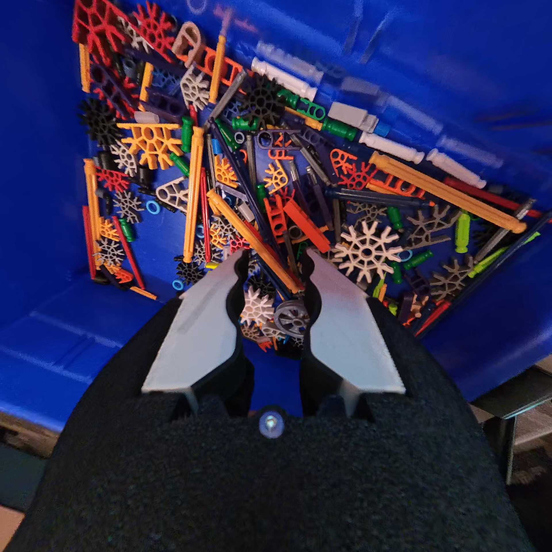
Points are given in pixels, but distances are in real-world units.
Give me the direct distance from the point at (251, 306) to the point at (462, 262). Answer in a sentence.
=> That's roughly 0.143 m.
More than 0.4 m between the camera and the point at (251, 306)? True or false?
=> false
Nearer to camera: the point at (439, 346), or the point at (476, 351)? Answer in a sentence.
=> The point at (476, 351) sits closer.
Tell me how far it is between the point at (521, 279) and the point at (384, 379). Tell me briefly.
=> Estimated: 0.126 m.
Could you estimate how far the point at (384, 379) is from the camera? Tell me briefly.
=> Somewhere near 0.064 m.
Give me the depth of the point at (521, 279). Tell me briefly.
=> Roughly 0.128 m.
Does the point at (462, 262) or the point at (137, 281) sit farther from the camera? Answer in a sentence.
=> My answer is the point at (137, 281).
